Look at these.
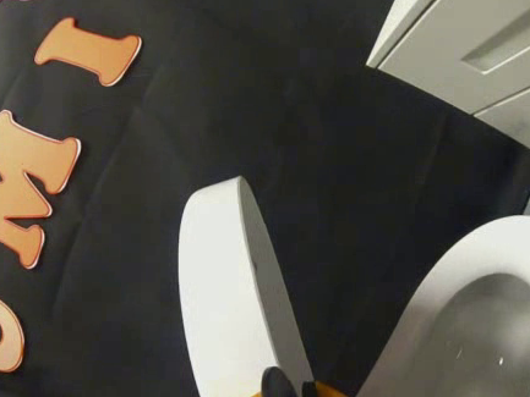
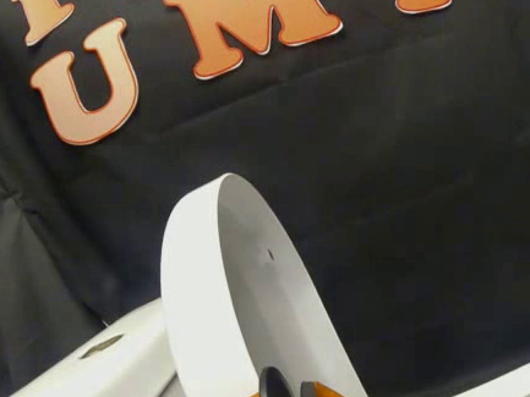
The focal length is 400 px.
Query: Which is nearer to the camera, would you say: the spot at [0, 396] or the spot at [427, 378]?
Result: The spot at [0, 396]
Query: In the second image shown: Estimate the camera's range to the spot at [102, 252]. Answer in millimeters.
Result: 1047 mm
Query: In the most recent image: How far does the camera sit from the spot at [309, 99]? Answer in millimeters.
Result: 917 mm
